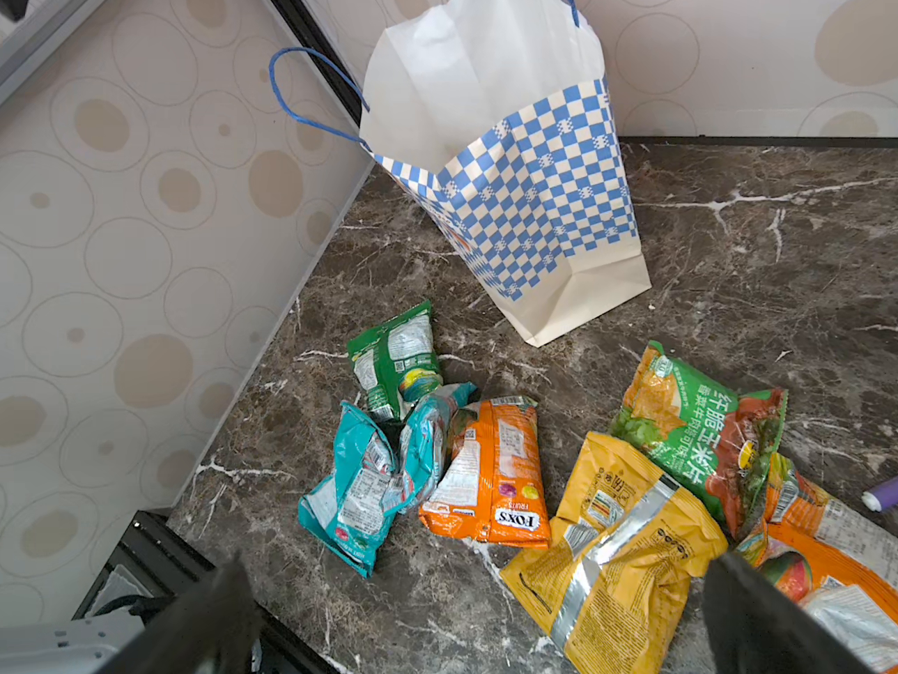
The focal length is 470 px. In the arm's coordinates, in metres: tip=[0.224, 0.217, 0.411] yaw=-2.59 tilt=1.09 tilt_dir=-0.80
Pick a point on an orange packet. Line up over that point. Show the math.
Orange packet: at (489, 504)
Spot straight below the gripper: (653, 635)
Offset right in the picture ≈ -0.135 m
Offset up in the picture ≈ 0.101 m
Picture right, in the arm's axes = (cos(yaw), sin(yaw)) = (cos(-2.59), sin(-2.59)) = (-0.852, -0.524)
Picture up, in the arm's axes = (-sin(yaw), cos(yaw)) = (0.524, -0.852)
Move = offset right × picture right + offset up × picture up = -0.135 × (-0.852, -0.524) + 0.101 × (0.524, -0.852) = (0.168, -0.015) m
Goal = tip + move = (0.224, 0.217) + (0.168, -0.015) = (0.392, 0.202) m
Length of the move = √(0.168² + (-0.015)²) = 0.169 m
Already lined up (within 0.02 m)? 0.169 ≥ 0.02, so no
